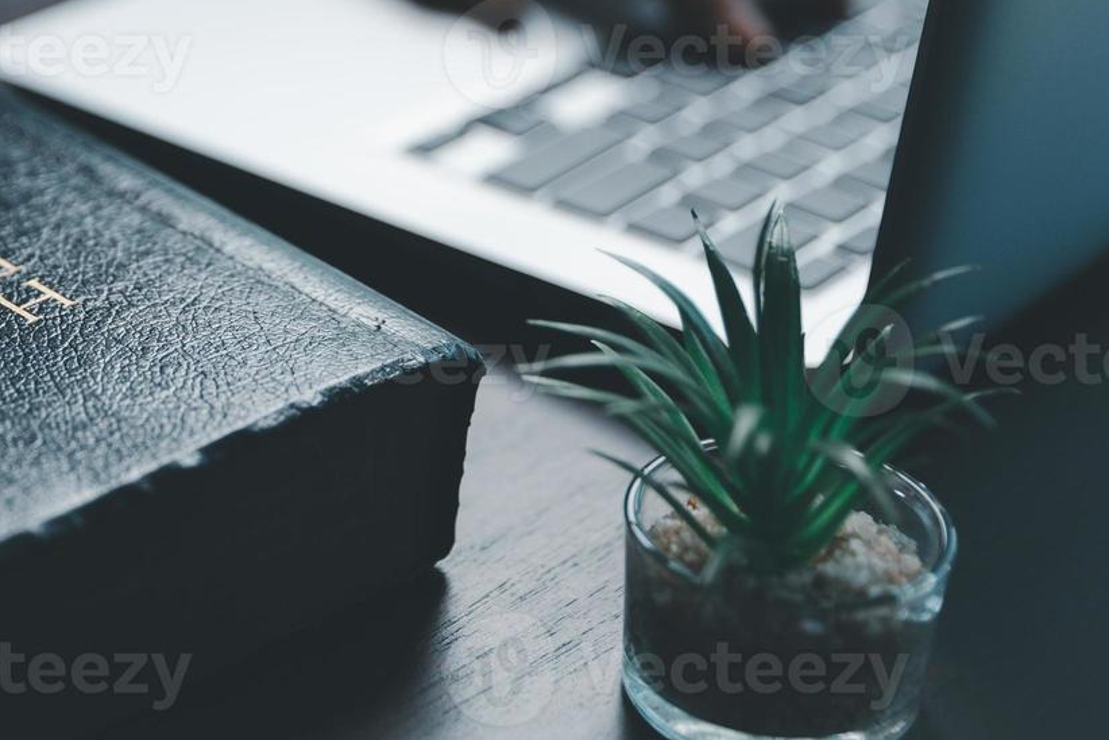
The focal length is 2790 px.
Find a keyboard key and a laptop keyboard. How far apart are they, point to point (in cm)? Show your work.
Keyboard key: pixel (556, 158), depth ≈ 64.7 cm
Laptop keyboard: pixel (737, 127), depth ≈ 67.4 cm
Offset across the image ≈ 4.7 cm
Depth offset = 67.4 - 64.7 = 2.7 cm
Straight-line distance = sqrt(offset across the image^2 + depth offset^2) = sqrt(4.7^2 + 2.7^2) = 5.4 cm
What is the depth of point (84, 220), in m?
0.576
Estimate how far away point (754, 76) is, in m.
0.706
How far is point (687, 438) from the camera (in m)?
0.506
